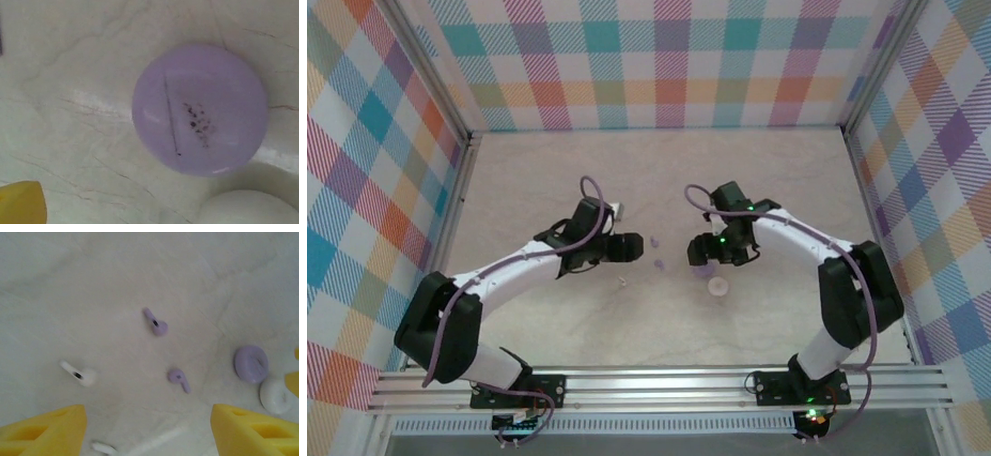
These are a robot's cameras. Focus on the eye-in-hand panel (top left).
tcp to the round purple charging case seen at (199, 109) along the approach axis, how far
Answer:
Approximately 3.2 centimeters
